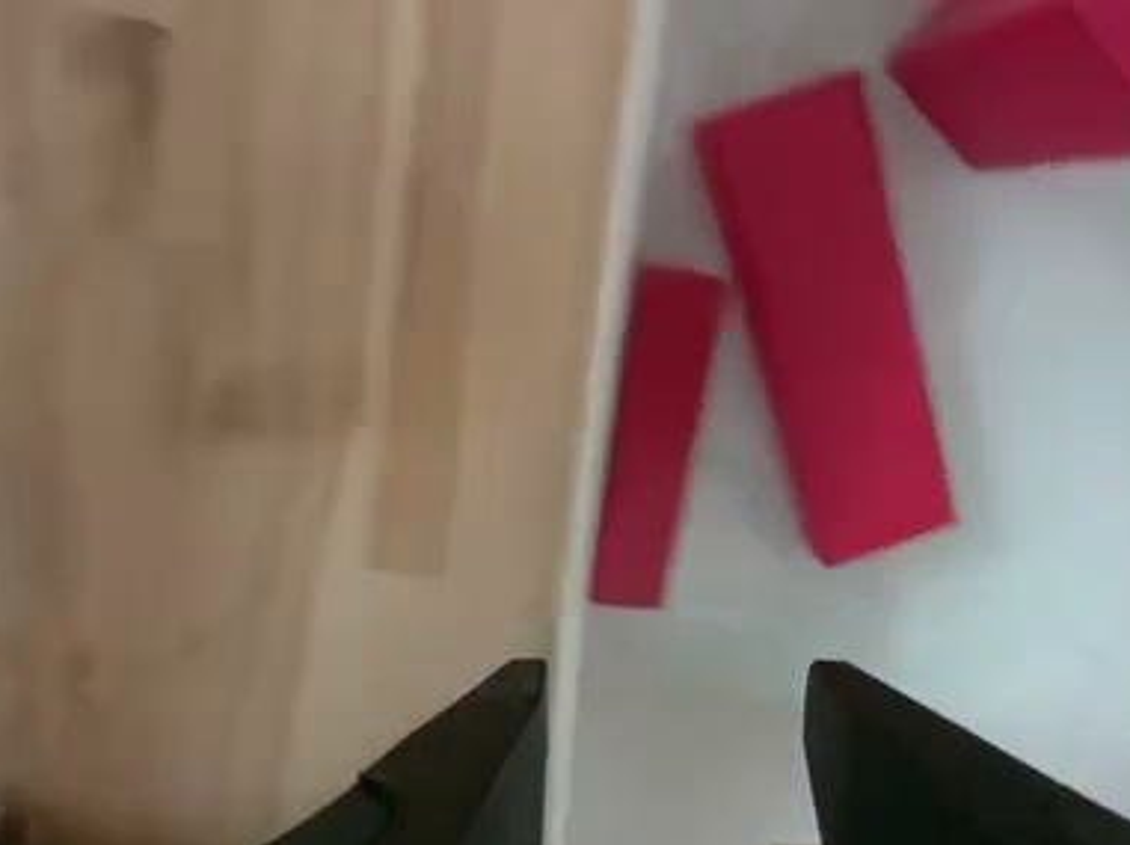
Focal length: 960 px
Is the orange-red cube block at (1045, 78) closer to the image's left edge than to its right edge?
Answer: no
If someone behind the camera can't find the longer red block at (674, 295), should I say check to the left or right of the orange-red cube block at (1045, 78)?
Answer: left
